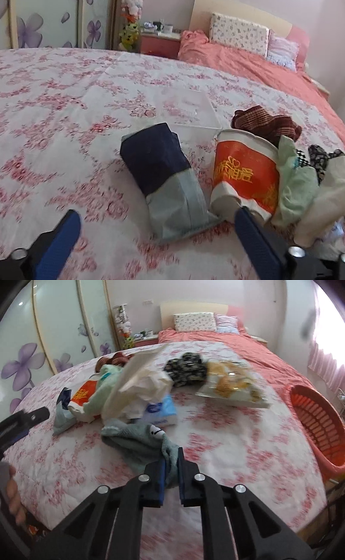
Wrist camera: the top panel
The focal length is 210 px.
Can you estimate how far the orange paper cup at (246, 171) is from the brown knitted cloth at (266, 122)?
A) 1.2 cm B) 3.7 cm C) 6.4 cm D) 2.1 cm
C
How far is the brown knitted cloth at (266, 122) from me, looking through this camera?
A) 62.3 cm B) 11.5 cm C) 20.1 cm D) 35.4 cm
C
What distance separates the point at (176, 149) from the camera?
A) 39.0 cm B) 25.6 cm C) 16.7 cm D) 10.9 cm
C
